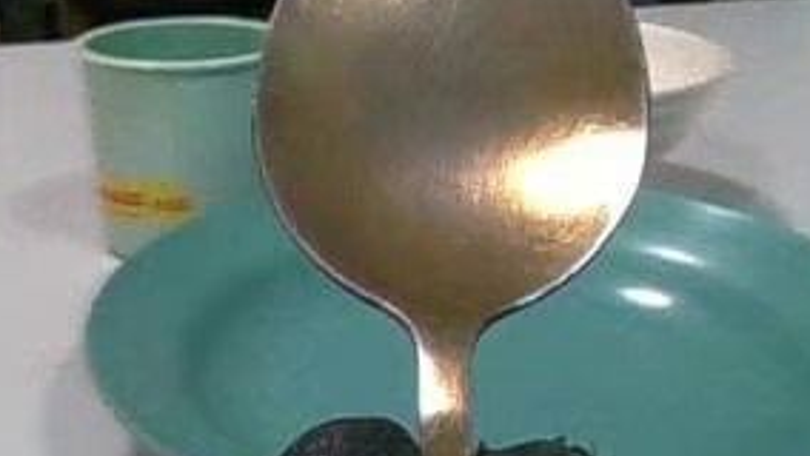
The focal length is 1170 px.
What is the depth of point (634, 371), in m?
0.36
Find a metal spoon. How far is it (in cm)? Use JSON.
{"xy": [449, 86], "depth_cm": 12.0}
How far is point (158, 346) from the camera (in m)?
0.33
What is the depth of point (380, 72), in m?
0.12
